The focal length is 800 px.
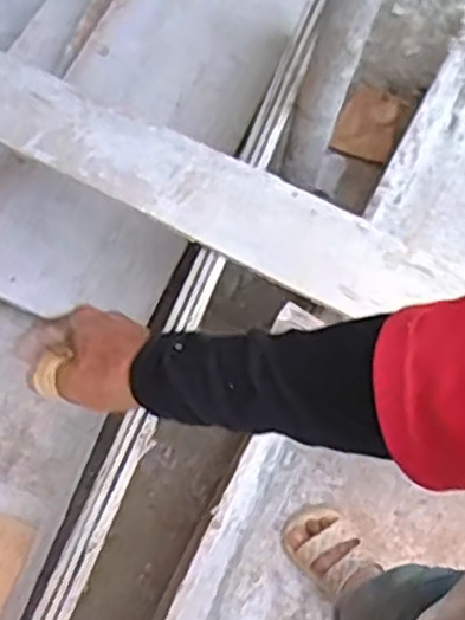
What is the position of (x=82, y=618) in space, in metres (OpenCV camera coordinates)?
(-0.247, 0.504, 1.262)

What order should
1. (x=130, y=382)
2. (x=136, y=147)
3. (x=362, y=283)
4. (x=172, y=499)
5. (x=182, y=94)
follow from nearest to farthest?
(x=130, y=382) < (x=362, y=283) < (x=136, y=147) < (x=172, y=499) < (x=182, y=94)

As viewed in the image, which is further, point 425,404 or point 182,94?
point 182,94

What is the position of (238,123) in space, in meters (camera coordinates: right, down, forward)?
(0.012, -0.391, 1.758)

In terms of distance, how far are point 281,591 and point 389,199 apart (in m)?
0.690

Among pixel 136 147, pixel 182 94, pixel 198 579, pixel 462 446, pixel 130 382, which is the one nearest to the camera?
pixel 462 446

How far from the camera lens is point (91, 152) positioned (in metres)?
1.299

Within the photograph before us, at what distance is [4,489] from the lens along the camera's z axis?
139.0 centimetres

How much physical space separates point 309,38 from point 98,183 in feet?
1.247

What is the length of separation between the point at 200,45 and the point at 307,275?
847 millimetres

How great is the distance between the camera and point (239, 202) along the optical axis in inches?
48.84

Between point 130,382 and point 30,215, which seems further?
point 30,215

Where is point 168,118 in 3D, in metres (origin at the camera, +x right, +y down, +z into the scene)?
(-0.135, -0.397, 1.740)

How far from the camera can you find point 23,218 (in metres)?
1.504

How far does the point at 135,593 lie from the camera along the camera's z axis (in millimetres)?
1324

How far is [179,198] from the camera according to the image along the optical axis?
1253mm

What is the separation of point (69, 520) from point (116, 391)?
3.046 feet

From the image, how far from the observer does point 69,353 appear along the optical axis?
55.4 cm

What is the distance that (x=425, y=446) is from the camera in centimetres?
40.6

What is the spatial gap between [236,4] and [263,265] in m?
0.918

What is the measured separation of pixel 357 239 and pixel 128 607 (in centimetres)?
70.8

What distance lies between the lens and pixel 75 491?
4.498 feet
